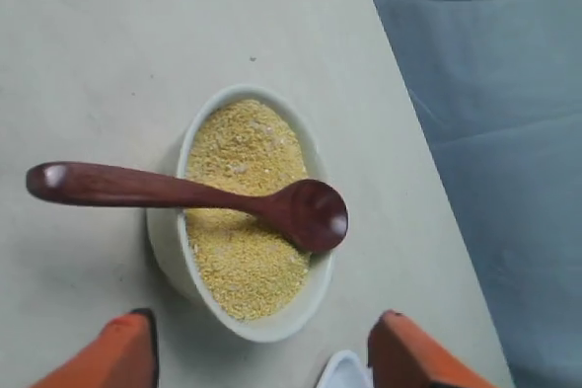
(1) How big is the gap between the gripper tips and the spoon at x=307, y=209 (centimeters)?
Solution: 14.7 cm
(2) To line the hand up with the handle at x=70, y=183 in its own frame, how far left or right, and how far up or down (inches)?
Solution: 2.5 in to the left, 1.0 in up
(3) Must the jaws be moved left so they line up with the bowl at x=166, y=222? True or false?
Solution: True
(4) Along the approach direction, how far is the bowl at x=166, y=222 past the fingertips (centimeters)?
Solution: 9.2 cm
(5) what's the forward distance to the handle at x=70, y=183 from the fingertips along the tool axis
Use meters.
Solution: 0.050 m
